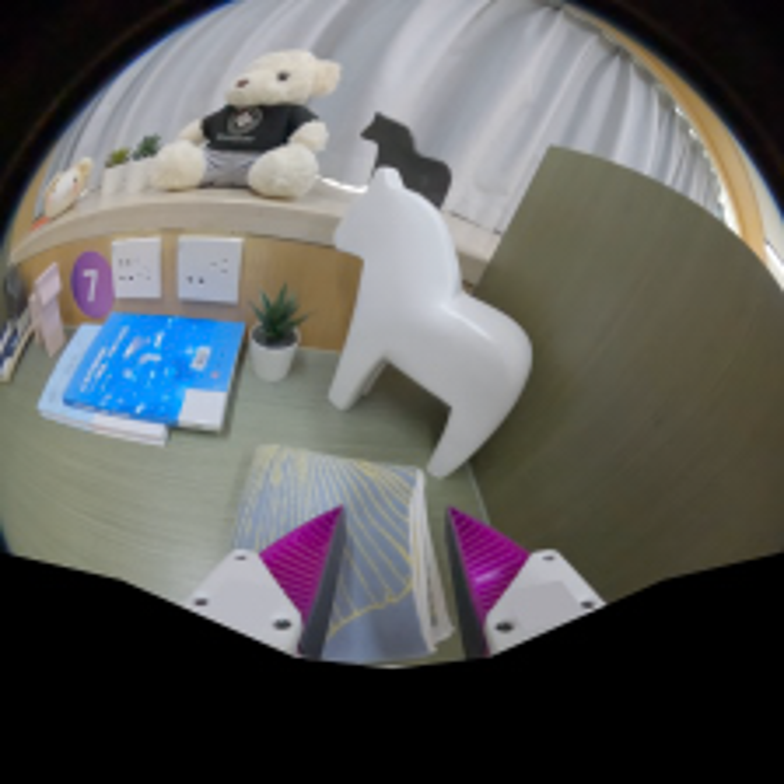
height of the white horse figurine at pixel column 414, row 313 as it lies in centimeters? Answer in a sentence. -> I'd say 25.0 centimeters.
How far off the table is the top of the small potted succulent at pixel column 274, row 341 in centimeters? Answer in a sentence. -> Its top is 10.0 centimeters up.
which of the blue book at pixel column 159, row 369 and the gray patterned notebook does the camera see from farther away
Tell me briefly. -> Probably the blue book.
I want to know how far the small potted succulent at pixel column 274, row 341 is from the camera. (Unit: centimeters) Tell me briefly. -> 35.0 centimeters or so.
